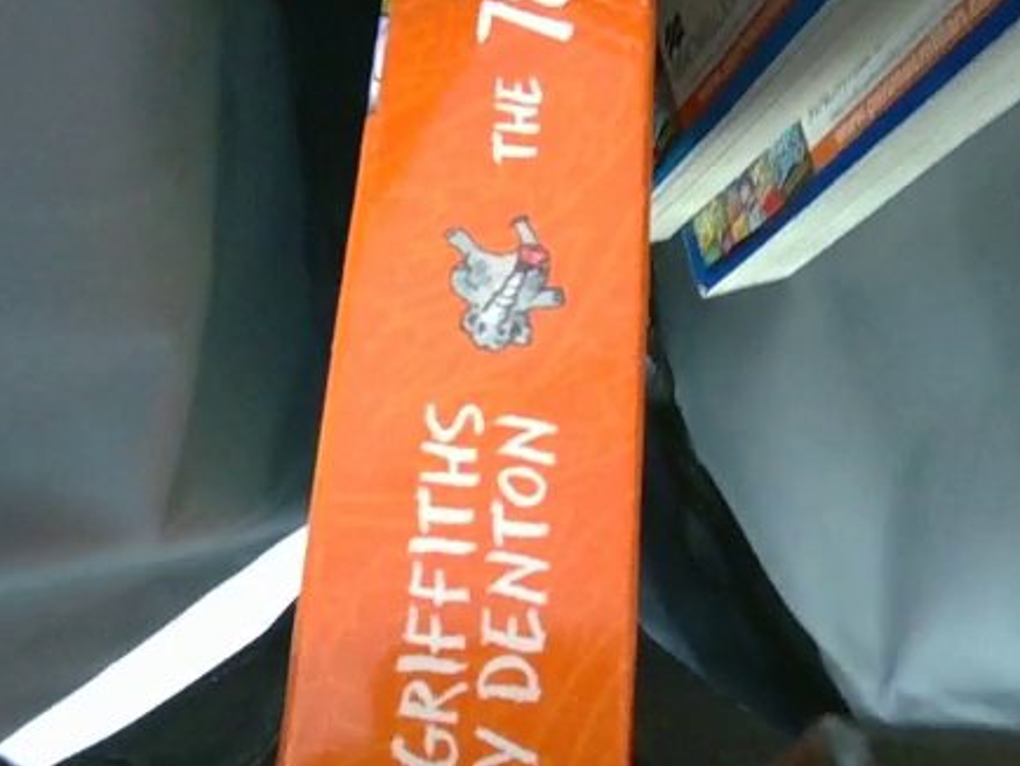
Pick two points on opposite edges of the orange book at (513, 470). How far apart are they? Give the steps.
Actual size ≈ 2.6 cm
Edges: (317, 461), (639, 476)
Size in the image = √((639 - 317)² + (476 - 461)²) = 322 px
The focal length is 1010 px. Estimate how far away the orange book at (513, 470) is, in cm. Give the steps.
Depth = focal length × actual size / size in the image = 1010 × 2.6 / 322 = 8.2 cm
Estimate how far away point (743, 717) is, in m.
0.091
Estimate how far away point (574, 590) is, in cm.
8.0
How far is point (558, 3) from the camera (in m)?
0.095
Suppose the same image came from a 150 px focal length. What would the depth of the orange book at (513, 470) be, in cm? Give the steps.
Depth = focal length × actual size / size in the image = 150 × 2.6 / 322 = 1.2 cm
